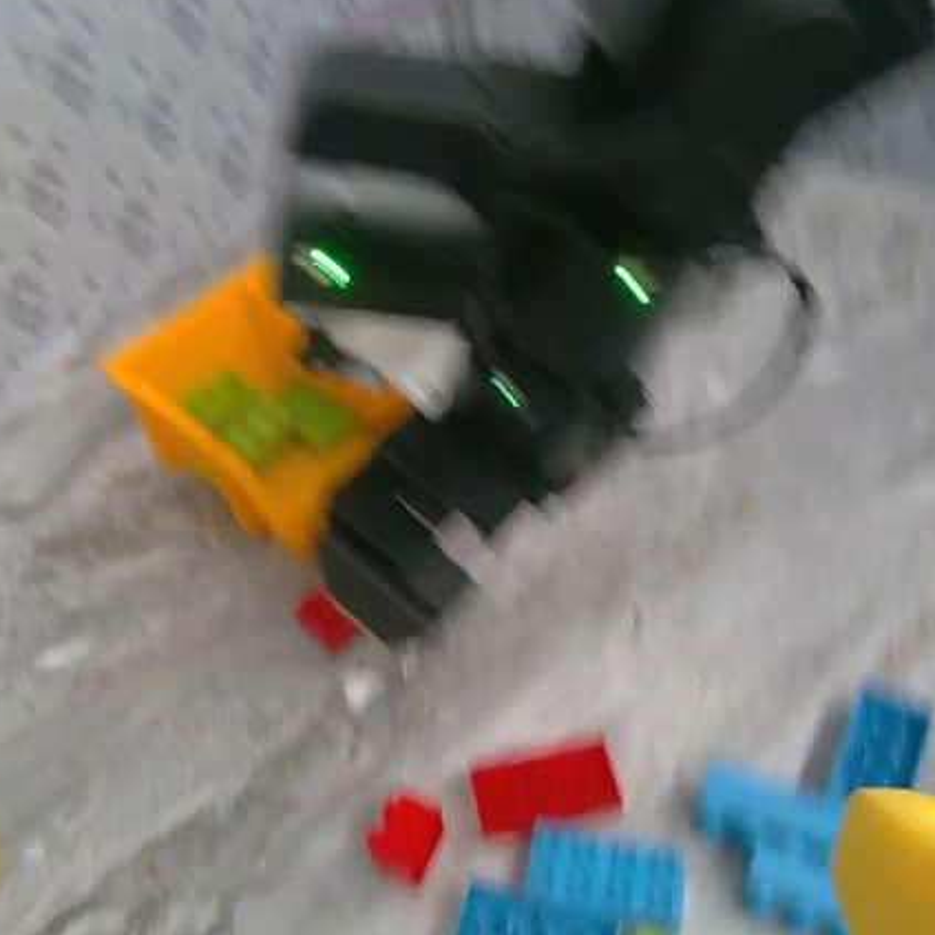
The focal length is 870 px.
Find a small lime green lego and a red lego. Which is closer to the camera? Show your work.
Small lime green lego: pixel (323, 423), depth ~ 57.2 cm
Red lego: pixel (569, 779), depth ~ 39.0 cm
Comparison: 39.0 < 57.2
Answer: red lego
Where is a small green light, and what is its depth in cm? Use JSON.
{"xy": [337, 275], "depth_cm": 23.6}
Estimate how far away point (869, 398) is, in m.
0.536
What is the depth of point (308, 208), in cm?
22.5
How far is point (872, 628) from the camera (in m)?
0.437
